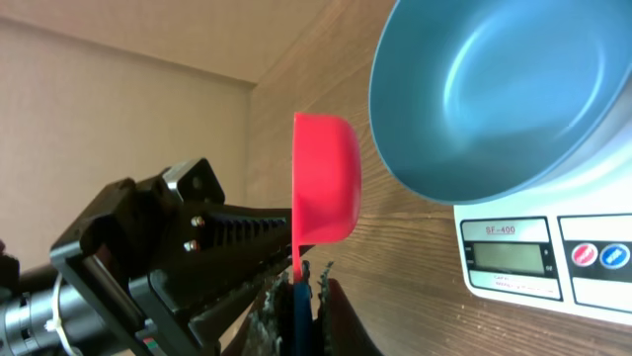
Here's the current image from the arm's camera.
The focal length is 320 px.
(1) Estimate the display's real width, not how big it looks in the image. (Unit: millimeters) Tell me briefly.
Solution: Close to 20 mm.
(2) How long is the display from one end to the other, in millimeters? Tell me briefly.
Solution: About 47 mm, I think.
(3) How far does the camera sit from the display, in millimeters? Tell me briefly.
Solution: Around 231 mm.
